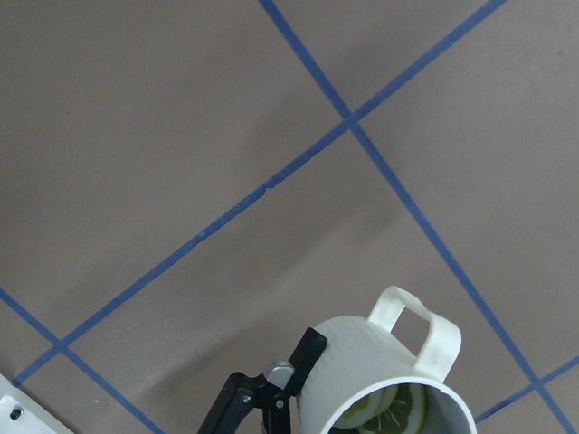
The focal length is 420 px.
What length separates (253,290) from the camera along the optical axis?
1.479 feet

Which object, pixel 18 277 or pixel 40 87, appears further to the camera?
pixel 18 277

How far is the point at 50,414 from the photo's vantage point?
1.597 feet

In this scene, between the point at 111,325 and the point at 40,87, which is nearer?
the point at 40,87

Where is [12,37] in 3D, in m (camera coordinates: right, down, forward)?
(-0.244, -0.160, 0.367)

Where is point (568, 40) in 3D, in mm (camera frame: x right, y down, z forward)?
(254, -164, 381)

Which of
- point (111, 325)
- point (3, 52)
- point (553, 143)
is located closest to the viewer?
point (3, 52)

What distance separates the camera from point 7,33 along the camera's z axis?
0.366 meters

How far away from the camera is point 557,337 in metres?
0.482

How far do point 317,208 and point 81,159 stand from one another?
9.14 inches

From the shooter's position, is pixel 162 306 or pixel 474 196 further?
pixel 162 306

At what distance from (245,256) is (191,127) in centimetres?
14.0

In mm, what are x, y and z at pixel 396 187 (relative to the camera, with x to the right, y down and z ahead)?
(107, -32, 421)

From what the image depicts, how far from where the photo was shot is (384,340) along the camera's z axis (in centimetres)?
26.5

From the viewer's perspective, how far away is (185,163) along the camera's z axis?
1.334 feet

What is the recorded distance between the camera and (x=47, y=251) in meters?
0.430

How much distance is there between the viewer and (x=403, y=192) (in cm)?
42.2

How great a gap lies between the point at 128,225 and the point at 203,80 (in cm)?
16.2

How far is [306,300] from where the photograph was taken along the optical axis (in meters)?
0.457

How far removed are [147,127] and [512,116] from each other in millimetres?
346

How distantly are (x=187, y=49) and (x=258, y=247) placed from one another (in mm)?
199

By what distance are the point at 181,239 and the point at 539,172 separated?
0.367m

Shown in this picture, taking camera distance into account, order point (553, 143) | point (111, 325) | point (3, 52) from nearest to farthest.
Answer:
point (3, 52) < point (553, 143) < point (111, 325)
